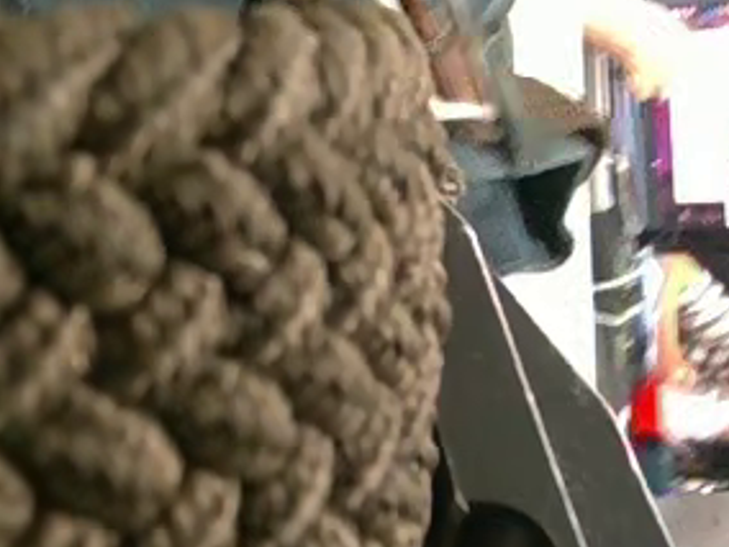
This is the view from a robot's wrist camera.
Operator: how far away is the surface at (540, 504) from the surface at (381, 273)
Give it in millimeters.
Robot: 17 mm
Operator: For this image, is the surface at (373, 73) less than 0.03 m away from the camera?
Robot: No
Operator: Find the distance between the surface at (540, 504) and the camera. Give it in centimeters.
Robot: 6.5 cm
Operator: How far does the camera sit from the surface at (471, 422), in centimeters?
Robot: 6.9 cm
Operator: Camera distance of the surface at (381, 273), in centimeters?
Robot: 6.1 cm
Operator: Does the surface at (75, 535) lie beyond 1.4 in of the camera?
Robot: Yes
